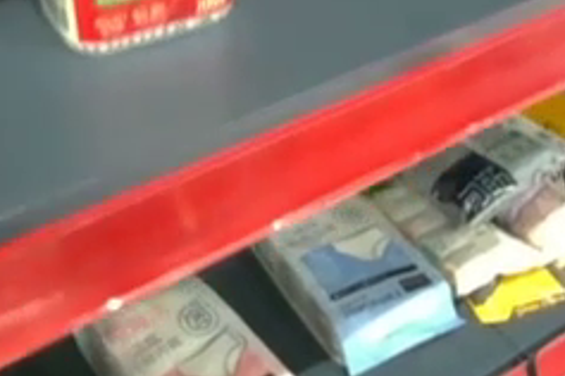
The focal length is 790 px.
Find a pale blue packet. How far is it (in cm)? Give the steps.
Position in the image: (363, 284)
Opposite edges: (305, 322), (413, 247)
Size in the image = sqrt((413 - 305)**2 + (322 - 247)**2) = 131 px
True size ~ 12.7 cm
Depth = focal length * true size / size in the image = 790 * 12.7 / 131 = 76.6 cm
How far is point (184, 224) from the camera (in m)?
0.31
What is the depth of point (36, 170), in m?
0.30
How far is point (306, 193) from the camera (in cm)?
33.4
